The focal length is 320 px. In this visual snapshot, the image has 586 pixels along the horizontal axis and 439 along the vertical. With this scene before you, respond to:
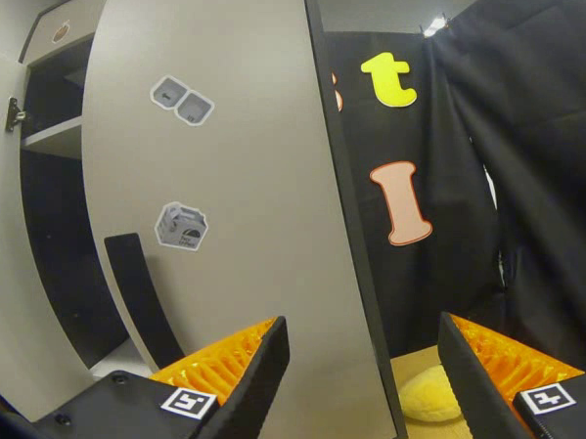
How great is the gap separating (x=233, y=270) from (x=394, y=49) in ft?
4.104

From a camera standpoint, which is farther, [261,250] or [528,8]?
[528,8]

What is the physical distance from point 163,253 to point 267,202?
120 millimetres

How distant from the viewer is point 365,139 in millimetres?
1027

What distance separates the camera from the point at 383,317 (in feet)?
3.257

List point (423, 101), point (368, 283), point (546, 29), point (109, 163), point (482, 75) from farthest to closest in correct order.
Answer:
point (423, 101), point (482, 75), point (546, 29), point (368, 283), point (109, 163)

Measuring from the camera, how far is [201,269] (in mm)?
302

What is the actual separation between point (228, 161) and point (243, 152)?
0.018 meters

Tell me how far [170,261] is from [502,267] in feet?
3.600

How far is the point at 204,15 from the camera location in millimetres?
281

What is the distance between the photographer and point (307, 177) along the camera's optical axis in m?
0.316

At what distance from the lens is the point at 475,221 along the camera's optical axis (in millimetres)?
974

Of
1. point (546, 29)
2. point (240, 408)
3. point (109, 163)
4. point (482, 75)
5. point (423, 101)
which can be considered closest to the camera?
point (240, 408)

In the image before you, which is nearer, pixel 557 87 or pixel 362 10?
pixel 557 87

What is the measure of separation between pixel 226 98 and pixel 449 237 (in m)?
0.955

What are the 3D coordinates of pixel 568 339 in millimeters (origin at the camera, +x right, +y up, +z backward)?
(823, -476, -633)

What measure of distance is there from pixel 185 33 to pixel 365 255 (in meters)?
0.345

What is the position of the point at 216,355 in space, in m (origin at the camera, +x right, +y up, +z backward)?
(-0.034, -0.063, -0.117)

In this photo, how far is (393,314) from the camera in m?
0.994

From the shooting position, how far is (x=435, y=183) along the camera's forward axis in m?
1.020

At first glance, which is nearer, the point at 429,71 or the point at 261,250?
the point at 261,250

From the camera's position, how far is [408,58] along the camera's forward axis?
1.081m

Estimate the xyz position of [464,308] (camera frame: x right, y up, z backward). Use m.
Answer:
(0.602, -0.389, -0.980)
